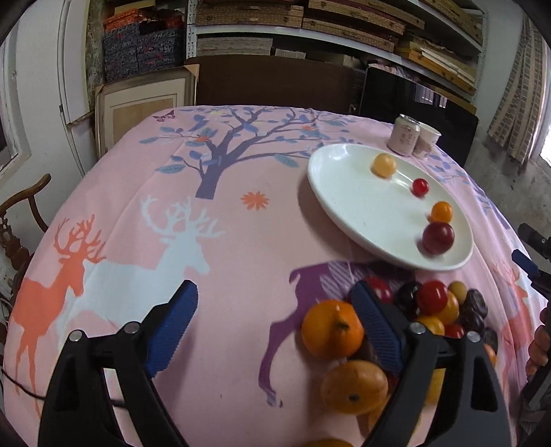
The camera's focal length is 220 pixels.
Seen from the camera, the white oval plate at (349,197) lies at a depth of 11 inches.
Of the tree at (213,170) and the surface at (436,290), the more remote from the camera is the tree at (213,170).
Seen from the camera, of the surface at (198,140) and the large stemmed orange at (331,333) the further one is the surface at (198,140).
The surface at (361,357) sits 5 inches from the camera.
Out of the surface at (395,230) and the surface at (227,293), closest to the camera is the surface at (227,293).
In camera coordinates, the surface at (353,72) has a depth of 36 inches.
